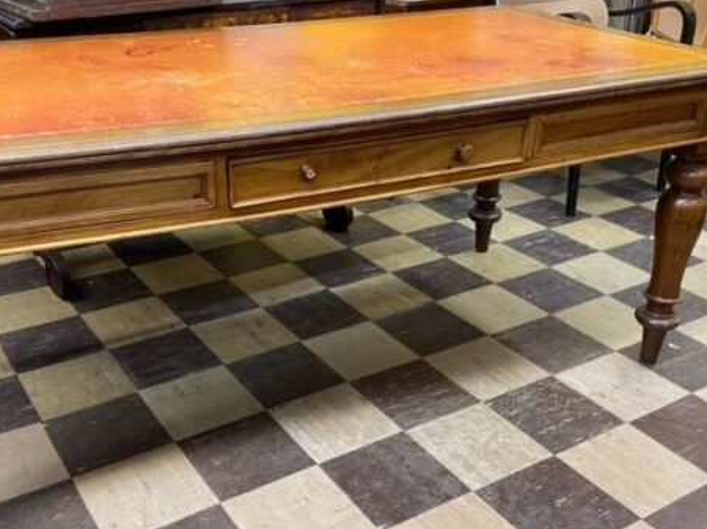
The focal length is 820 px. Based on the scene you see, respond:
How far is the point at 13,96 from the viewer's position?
1394 mm

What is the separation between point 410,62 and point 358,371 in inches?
30.5

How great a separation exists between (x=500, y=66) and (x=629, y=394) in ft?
2.83

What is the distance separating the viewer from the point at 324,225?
2941mm

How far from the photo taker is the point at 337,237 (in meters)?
2.85

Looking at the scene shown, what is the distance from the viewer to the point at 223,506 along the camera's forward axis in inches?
63.1

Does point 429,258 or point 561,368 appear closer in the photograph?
point 561,368

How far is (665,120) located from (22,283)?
1.86 meters

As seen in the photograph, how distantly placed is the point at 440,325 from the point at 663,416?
628 millimetres

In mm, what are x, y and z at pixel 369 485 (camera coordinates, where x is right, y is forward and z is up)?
(34, 1676, -459)

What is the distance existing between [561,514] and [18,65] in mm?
1397

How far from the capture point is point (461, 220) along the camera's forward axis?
3010 millimetres

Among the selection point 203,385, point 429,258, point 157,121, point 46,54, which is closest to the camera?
point 157,121

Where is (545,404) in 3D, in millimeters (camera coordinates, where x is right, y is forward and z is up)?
(458, 1969, -335)

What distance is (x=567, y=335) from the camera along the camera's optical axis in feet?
7.45

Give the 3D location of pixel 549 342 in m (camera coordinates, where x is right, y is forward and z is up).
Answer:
(0.53, 2.23, -0.21)

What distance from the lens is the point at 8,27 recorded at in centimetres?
201

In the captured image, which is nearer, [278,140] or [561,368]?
[278,140]

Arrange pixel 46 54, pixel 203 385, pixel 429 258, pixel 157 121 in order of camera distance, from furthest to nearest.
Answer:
pixel 429 258
pixel 203 385
pixel 46 54
pixel 157 121

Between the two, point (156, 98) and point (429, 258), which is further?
point (429, 258)

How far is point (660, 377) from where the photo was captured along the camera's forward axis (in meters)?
2.09

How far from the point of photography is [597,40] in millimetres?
2025

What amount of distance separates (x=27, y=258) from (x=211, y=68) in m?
1.38
